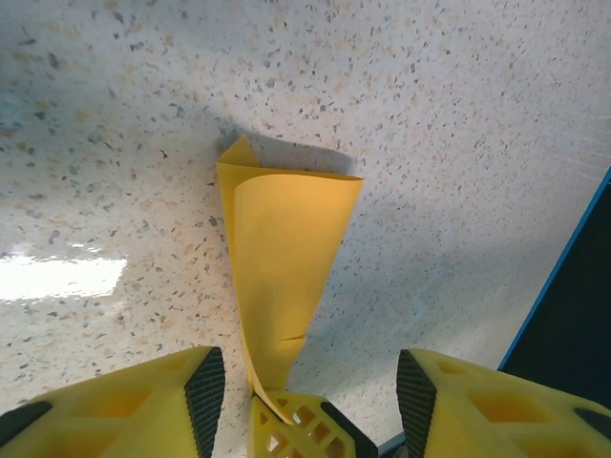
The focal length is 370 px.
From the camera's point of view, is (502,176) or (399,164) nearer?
(399,164)

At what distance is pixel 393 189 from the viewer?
21.8 centimetres

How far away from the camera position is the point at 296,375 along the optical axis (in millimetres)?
238

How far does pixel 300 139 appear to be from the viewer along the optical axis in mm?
161

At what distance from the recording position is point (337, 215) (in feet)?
0.597

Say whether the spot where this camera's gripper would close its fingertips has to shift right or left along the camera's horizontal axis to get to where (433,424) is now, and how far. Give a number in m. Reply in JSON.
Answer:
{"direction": "right", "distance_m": 0.022}

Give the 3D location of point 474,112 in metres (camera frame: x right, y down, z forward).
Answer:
(0.108, -0.074, 0.236)

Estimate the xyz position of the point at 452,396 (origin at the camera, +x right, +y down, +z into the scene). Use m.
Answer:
(0.026, 0.030, 0.066)

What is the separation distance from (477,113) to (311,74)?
14.2cm

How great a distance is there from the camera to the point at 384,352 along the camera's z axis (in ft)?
1.002

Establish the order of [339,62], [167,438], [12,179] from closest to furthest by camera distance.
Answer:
[167,438] < [12,179] < [339,62]

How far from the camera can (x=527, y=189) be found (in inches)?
13.90

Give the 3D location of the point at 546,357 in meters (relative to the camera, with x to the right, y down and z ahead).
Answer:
(0.408, 0.218, 0.622)

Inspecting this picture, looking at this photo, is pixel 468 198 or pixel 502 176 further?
pixel 502 176

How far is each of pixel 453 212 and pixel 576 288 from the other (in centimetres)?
46.8

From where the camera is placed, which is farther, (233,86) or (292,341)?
(292,341)

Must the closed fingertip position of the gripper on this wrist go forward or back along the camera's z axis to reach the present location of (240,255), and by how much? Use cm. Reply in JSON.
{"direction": "forward", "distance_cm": 6.5}

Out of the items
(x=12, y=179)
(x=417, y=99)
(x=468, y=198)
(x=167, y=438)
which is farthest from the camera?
(x=468, y=198)

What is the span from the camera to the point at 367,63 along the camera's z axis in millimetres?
165

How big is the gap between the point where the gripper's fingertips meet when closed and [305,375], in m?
0.164

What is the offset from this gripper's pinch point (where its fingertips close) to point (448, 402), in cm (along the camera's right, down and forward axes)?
(2.4, -0.4, -2.9)

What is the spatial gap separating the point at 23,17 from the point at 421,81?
0.547 ft

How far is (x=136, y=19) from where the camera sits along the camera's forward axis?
0.106 metres

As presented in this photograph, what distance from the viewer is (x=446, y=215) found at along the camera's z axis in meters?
0.272

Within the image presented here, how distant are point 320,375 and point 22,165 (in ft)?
0.702

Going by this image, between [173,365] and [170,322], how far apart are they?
87mm

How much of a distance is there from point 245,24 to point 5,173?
0.086 metres
